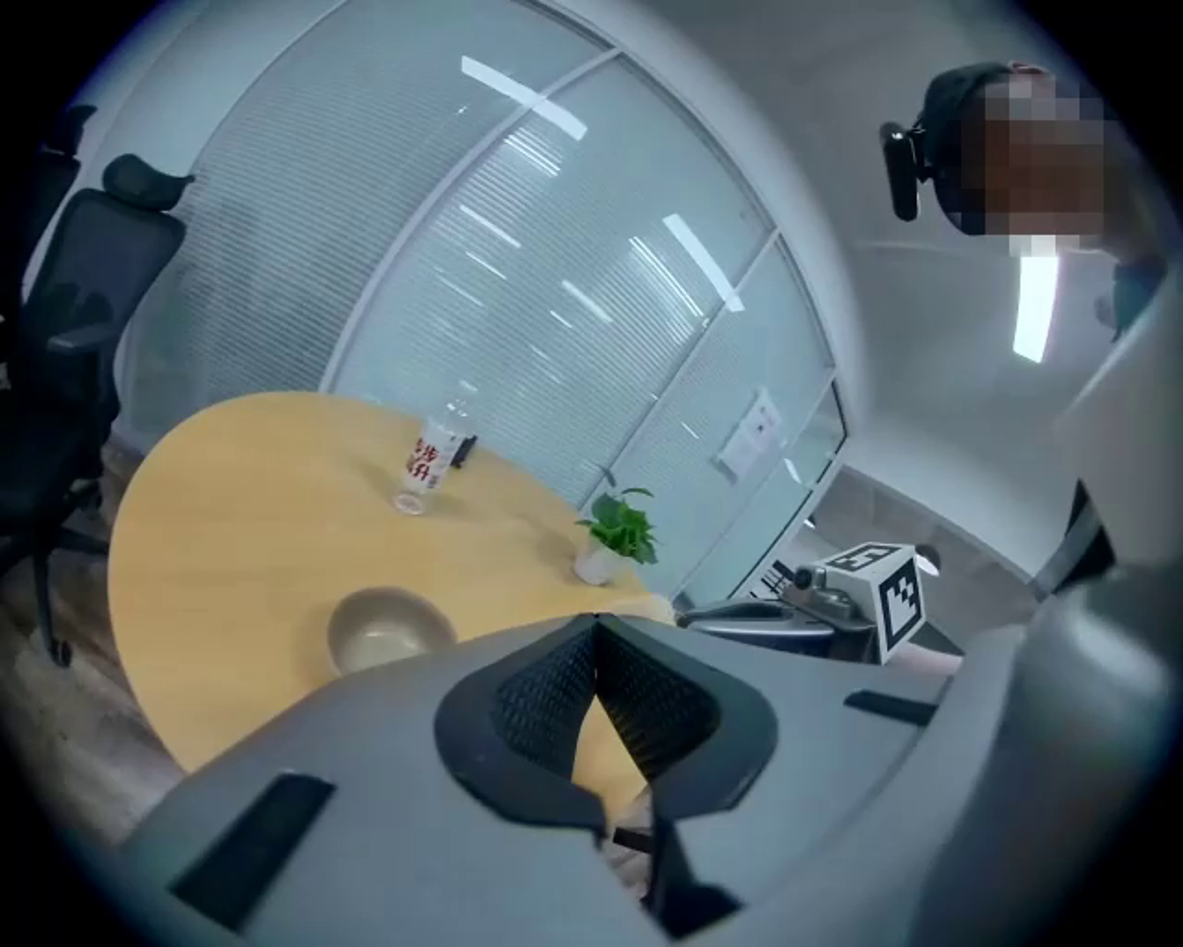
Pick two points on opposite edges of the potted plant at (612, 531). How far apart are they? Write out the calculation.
Actual size: about 17.0 cm
Endpoints: (610, 494), (616, 572)
Size in pixels = sqrt((616 - 610)^2 + (572 - 494)^2) = 78 px
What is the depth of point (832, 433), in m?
1.785
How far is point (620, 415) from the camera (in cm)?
111.5
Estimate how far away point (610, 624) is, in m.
0.102
